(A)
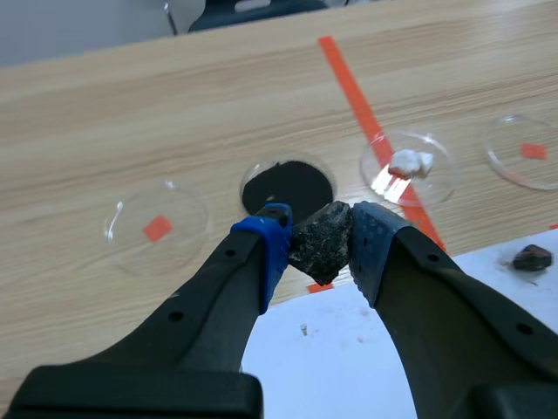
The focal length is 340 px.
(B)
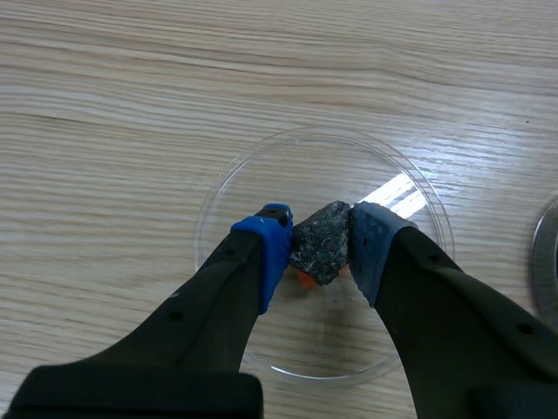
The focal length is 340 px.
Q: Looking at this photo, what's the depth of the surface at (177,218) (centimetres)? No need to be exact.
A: 14 centimeters.
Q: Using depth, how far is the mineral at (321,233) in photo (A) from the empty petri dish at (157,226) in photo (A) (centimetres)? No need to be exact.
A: 21 centimeters.
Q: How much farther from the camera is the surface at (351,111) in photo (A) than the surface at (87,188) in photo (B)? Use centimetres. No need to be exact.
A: 23 centimeters.
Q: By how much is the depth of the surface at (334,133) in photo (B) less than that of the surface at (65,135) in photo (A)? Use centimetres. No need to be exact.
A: 22 centimeters.
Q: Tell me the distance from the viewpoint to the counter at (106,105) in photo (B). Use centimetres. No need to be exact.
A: 15 centimeters.
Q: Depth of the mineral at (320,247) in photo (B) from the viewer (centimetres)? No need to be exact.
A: 14 centimeters.
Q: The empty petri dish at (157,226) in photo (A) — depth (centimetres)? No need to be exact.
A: 31 centimeters.
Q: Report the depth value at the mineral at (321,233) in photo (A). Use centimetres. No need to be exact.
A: 14 centimeters.
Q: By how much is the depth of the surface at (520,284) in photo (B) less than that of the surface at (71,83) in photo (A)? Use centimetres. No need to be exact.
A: 27 centimeters.
